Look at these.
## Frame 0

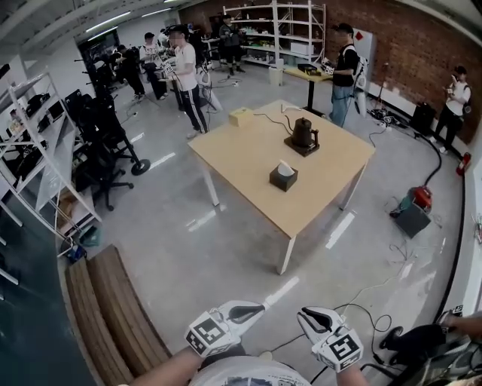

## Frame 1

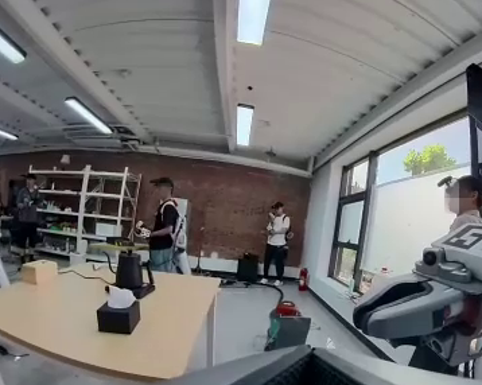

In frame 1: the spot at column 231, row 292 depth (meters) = 3.3
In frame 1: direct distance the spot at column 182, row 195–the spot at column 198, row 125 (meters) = 1.5
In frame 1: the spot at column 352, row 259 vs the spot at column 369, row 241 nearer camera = spot at column 369, row 241
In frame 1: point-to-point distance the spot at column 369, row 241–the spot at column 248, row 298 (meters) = 2.1
